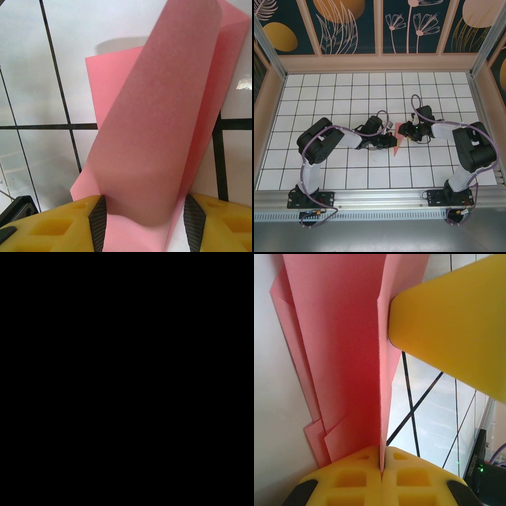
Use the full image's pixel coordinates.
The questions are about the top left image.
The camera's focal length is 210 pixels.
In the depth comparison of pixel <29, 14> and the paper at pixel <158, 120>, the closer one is the paper at pixel <158, 120>.
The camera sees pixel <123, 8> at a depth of 8.9cm.
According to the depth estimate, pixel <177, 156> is 7.6cm from the camera.
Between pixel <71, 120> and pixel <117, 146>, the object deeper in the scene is pixel <71, 120>.
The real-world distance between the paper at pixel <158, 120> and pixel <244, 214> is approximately 4.3cm.
